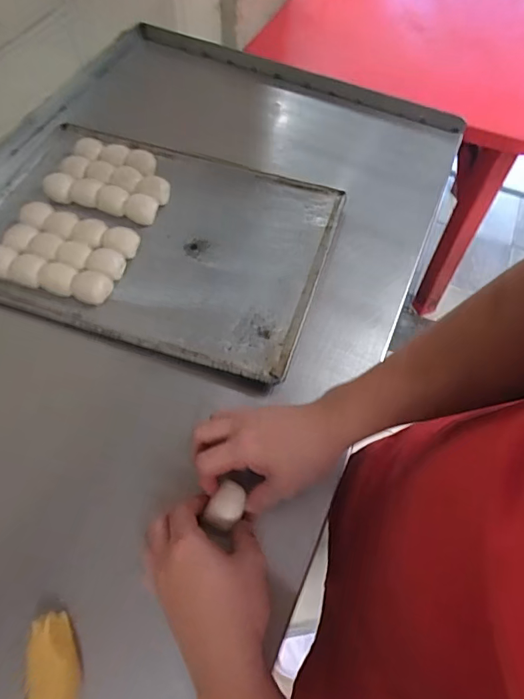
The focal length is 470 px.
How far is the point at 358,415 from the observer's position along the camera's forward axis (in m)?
0.39

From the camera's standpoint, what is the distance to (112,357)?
56.0 centimetres

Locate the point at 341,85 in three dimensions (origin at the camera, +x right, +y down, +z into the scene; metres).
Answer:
(0.137, -0.456, 0.809)

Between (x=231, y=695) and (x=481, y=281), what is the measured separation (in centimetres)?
171.1

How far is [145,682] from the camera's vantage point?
40.2cm

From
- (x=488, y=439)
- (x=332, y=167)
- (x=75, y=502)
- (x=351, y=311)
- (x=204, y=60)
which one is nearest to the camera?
(x=488, y=439)

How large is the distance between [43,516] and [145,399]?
0.16m

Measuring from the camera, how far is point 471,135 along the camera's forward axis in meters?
1.08

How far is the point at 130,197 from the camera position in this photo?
64.8 centimetres

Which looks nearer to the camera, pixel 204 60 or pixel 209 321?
pixel 209 321

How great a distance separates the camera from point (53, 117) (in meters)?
0.77

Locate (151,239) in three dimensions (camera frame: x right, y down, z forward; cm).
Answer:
(-14.9, -14.8, 62.8)

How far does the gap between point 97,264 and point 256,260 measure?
0.20 meters

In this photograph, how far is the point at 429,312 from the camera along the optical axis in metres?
1.67

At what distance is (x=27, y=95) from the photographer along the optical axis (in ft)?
2.37

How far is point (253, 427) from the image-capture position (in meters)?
0.42

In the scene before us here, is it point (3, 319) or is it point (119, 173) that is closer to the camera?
point (3, 319)

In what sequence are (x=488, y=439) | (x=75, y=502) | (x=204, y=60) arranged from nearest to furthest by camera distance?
(x=488, y=439) → (x=75, y=502) → (x=204, y=60)

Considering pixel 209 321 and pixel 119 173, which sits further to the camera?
pixel 119 173

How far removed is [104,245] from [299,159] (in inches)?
13.56

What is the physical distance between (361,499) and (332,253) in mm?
310

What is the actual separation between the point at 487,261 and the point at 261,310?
141.8cm

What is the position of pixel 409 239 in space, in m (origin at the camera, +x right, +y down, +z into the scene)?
(0.210, -0.156, 0.668)
